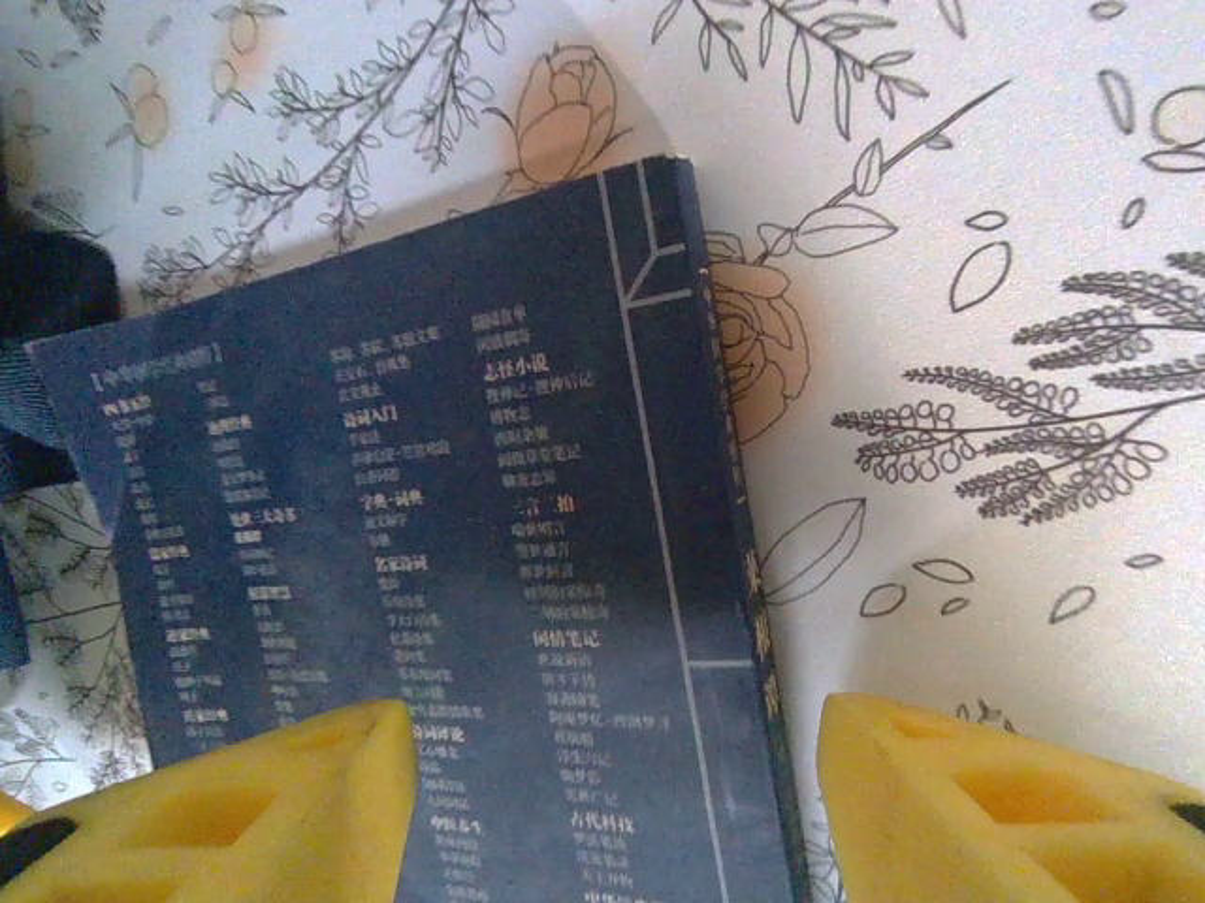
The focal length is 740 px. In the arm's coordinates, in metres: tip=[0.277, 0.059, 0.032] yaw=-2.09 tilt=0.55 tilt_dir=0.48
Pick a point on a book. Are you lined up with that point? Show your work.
Book: at (424, 469)
Going straight down, the gripper lands at: (653, 692)
Offset right in the picture ≈ -0.037 m
Offset up in the picture ≈ 0.029 m
Picture right, in the arm's axes = (cos(yaw), sin(yaw)) = (cos(-2.09), sin(-2.09)) = (-0.496, -0.868)
Picture up, in the arm's axes = (-sin(yaw), cos(yaw)) = (0.868, -0.496)
Move = offset right × picture right + offset up × picture up = -0.037 × (-0.496, -0.868) + 0.029 × (0.868, -0.496) = (0.044, 0.018) m
Target = tip + move = (0.277, 0.059) + (0.044, 0.018) = (0.321, 0.077) m
Length of the move = √(0.044² + 0.018²) = 0.048 m
Lined up (within 0.02 m)? 0.048 ≥ 0.02, so no
